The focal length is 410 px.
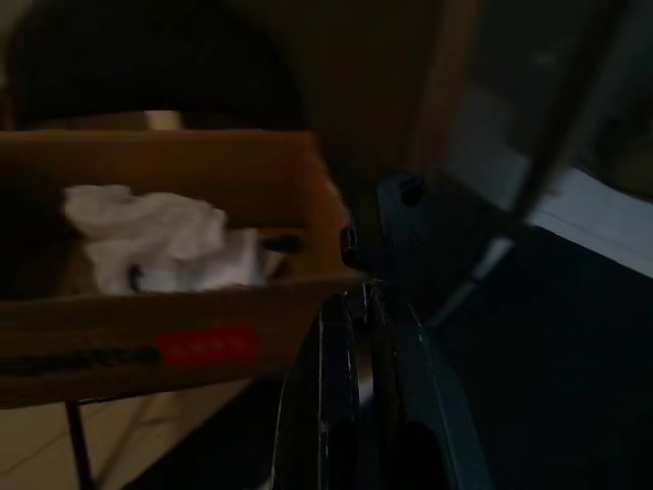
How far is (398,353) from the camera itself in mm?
75

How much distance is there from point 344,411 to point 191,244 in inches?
19.57

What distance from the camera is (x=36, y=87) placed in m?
0.641

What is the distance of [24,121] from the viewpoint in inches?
25.43

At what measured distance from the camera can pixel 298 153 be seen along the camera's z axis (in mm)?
652

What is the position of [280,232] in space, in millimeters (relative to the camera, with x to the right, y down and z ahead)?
(-80, -15, 722)

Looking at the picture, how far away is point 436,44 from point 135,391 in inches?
22.66

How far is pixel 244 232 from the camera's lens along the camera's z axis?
0.605 m

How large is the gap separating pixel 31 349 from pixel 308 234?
0.431 meters

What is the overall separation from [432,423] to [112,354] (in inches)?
16.22

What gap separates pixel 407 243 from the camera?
4.47 inches

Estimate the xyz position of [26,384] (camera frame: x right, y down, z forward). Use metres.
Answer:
(-0.299, 0.143, 0.412)

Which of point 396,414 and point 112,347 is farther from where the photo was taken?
point 112,347

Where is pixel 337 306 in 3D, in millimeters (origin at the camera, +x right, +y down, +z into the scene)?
(3, 15, 93)

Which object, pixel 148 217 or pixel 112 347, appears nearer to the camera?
pixel 112 347

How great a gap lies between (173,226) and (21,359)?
0.218 metres

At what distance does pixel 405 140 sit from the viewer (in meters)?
0.659

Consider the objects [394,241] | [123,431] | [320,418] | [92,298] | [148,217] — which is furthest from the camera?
[123,431]

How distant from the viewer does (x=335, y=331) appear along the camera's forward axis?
8.3 centimetres

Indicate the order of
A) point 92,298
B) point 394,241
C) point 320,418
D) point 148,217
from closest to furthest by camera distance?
1. point 320,418
2. point 394,241
3. point 92,298
4. point 148,217

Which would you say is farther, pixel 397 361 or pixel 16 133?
pixel 16 133

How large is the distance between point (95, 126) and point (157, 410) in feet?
1.965

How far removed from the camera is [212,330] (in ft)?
1.311
